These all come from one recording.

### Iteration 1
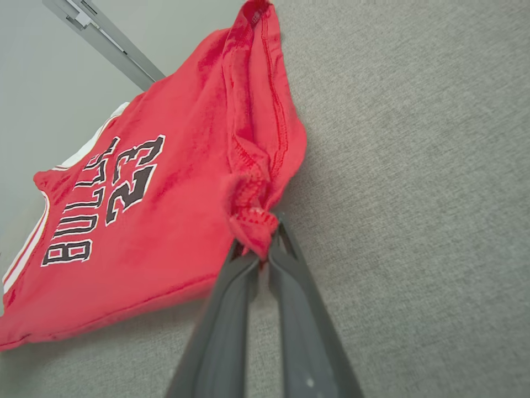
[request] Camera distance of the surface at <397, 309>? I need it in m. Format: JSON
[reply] {"estimate_m": 0.117}
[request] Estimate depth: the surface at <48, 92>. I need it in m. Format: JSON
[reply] {"estimate_m": 0.664}

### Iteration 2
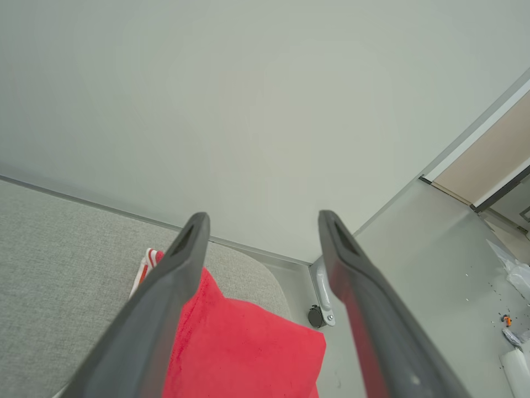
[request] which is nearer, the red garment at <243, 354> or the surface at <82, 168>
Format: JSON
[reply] {"estimate": "red garment at <243, 354>"}
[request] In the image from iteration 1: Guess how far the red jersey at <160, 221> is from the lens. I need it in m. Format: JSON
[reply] {"estimate_m": 0.196}

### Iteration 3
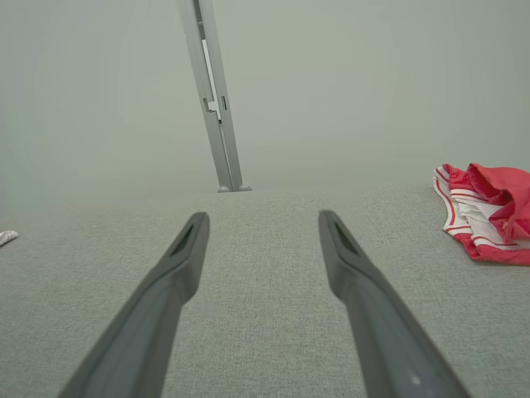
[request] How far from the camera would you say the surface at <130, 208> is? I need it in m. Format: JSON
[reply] {"estimate_m": 0.477}

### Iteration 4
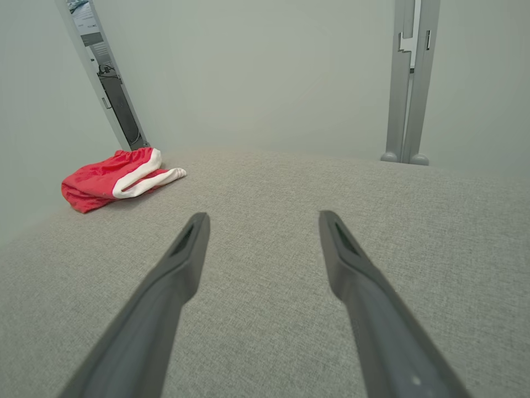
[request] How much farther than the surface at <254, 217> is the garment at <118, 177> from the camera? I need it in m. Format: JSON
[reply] {"estimate_m": 0.091}
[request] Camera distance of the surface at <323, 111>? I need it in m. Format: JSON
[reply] {"estimate_m": 0.714}
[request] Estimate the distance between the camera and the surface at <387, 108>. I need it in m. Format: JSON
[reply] {"estimate_m": 0.637}
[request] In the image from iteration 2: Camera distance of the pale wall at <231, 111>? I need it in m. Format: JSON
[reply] {"estimate_m": 0.533}
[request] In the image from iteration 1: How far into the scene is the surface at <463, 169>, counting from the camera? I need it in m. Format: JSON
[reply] {"estimate_m": 0.125}
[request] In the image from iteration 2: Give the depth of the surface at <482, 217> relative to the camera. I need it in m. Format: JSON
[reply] {"estimate_m": 3.423}
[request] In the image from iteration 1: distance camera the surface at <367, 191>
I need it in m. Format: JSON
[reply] {"estimate_m": 0.143}
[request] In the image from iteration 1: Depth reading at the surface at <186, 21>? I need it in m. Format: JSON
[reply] {"estimate_m": 0.619}
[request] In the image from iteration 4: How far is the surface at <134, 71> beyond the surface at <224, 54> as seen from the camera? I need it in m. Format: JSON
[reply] {"estimate_m": 0.210}
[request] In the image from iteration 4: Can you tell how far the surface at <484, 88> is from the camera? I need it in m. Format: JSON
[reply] {"estimate_m": 0.527}
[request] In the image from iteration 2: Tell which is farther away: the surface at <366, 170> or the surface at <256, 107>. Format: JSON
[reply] {"estimate": "surface at <366, 170>"}
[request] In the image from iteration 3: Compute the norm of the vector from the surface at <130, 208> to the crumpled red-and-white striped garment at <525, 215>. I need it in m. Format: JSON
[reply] {"estimate_m": 0.535}
